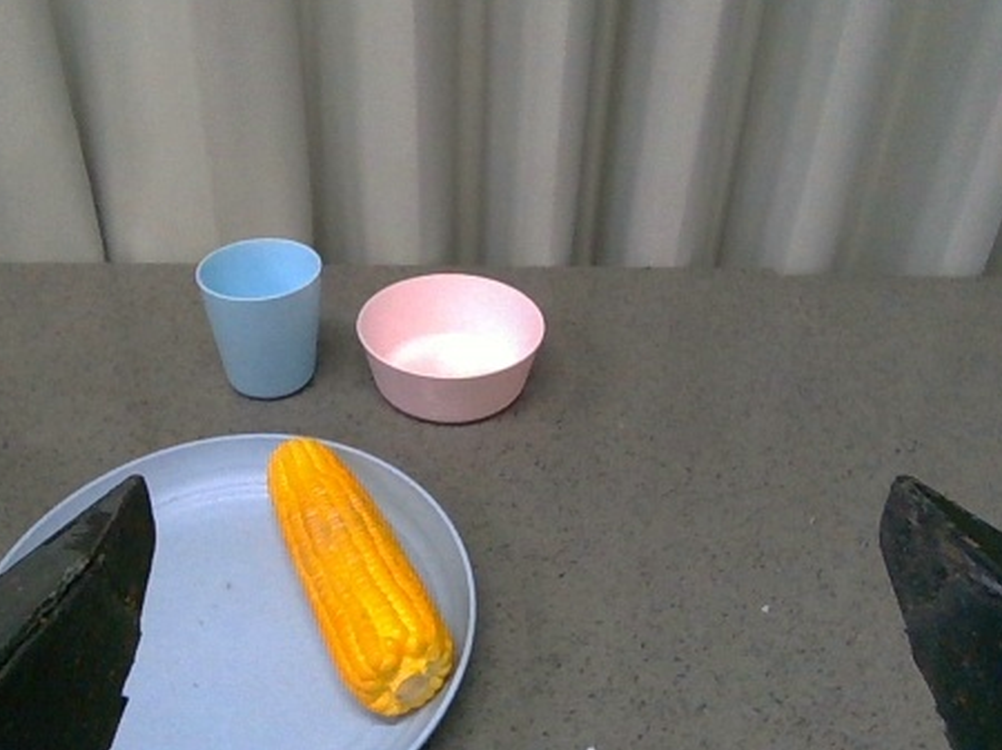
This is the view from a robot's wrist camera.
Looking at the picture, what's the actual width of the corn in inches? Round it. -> 2 inches.
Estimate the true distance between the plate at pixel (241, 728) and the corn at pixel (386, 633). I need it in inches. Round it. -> 3 inches.
